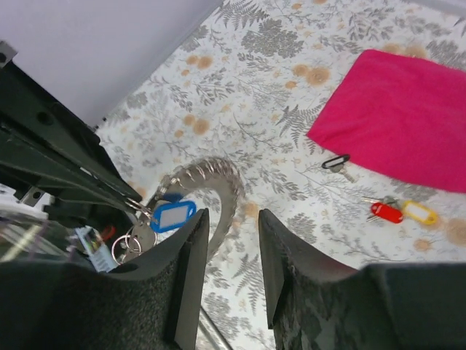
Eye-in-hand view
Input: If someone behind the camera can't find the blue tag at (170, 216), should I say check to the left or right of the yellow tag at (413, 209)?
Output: left
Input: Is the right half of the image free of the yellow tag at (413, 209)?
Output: no
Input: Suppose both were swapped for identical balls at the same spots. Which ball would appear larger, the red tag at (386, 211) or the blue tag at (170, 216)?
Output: the blue tag
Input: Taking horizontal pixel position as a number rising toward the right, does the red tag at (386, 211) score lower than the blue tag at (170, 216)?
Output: no
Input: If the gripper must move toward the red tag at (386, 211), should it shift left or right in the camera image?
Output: right
